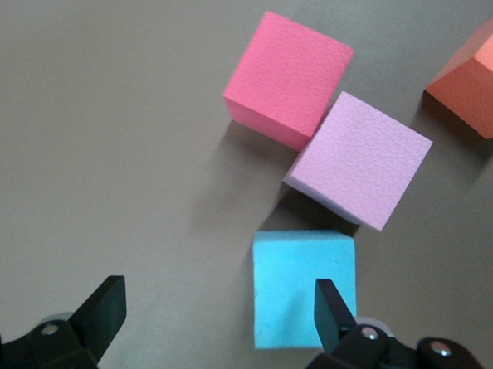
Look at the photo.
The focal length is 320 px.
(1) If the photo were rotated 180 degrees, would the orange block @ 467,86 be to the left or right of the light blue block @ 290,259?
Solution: left
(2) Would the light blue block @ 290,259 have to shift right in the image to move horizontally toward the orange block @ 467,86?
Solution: yes
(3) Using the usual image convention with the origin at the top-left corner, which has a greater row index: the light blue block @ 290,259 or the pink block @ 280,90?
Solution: the light blue block
